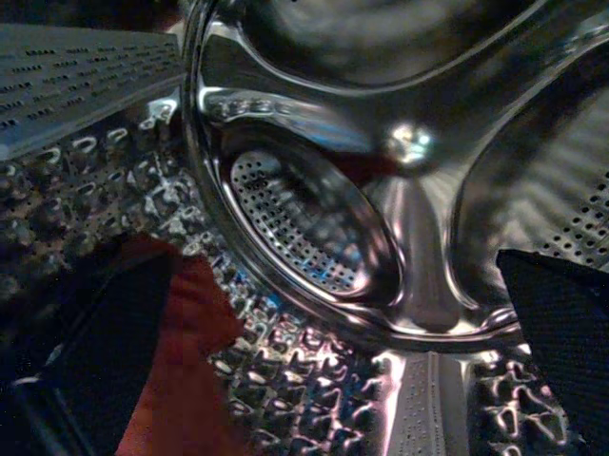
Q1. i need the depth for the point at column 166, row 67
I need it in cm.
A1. Roughly 34 centimeters.

